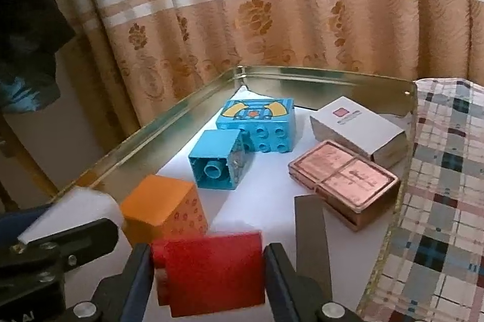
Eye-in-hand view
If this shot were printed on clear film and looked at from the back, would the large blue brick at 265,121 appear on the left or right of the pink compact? Right.
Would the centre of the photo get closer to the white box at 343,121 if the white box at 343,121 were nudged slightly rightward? No.
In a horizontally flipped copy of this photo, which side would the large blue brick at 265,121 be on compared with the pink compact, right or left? Right.
